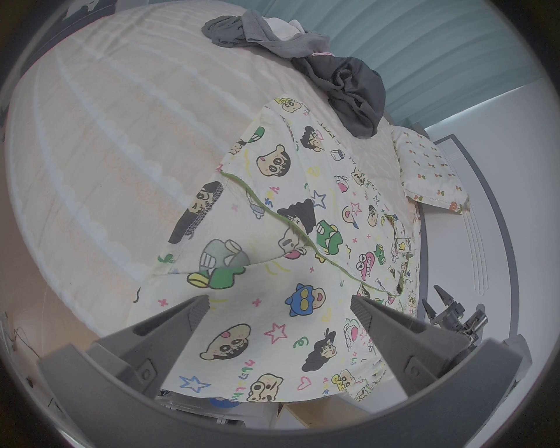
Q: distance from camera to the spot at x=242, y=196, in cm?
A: 15.4 centimeters
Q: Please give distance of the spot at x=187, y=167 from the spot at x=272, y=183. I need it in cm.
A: 9.4 centimeters
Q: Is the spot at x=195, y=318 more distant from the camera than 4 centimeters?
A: yep
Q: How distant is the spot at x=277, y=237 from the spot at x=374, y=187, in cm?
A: 28.3 centimeters
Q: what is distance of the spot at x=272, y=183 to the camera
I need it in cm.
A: 17.3 centimeters
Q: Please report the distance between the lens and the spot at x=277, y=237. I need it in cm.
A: 16.9 centimeters
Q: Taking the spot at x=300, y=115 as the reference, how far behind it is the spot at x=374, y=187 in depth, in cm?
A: 8.3 centimeters
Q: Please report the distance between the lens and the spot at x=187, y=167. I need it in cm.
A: 13.3 centimeters
